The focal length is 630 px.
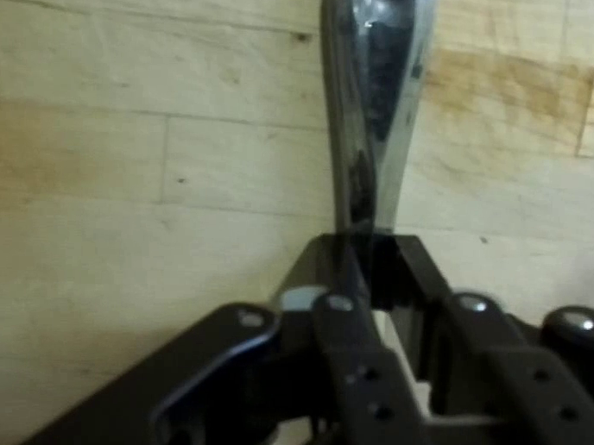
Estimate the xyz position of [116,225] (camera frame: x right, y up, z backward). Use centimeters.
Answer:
(-4.8, -0.1, -16.4)

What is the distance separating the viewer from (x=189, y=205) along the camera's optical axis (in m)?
0.17

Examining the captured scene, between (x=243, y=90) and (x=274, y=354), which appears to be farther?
(x=243, y=90)

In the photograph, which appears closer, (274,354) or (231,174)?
(274,354)

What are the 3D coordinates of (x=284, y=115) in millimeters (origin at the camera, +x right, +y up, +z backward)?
(-3, 28, -163)

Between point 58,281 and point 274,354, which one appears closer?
point 274,354

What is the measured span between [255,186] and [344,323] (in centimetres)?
5.7

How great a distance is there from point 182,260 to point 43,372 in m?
0.05

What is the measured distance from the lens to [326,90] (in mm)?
163

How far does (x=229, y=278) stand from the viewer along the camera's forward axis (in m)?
0.17

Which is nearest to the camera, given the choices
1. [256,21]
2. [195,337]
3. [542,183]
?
[195,337]

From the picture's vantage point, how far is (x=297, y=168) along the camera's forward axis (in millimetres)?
167

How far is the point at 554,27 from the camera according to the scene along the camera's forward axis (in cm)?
16.6

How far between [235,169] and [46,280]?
2.31 inches

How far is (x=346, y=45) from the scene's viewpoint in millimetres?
150

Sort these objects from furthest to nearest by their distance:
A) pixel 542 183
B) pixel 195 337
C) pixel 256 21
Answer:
pixel 542 183 → pixel 256 21 → pixel 195 337

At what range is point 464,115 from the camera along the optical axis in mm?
169

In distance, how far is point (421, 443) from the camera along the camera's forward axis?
83 mm

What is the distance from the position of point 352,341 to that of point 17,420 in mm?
112

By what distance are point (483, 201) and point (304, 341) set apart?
0.255ft

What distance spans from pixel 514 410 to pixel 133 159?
0.355 ft

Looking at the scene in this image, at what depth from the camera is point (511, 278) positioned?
183 millimetres

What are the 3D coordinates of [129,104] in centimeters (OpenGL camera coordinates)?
(-4.2, 3.0, -15.7)
